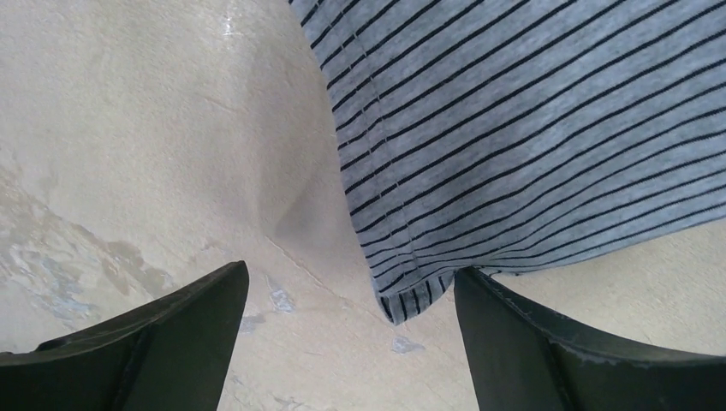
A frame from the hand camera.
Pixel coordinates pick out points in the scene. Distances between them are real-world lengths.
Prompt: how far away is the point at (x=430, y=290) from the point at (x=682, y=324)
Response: The distance of the point at (x=682, y=324) from the point at (x=430, y=290) is about 11.3cm.

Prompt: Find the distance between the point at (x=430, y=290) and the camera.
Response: The distance from the camera to the point at (x=430, y=290) is 14.6cm.

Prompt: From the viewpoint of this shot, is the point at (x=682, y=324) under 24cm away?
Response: Yes

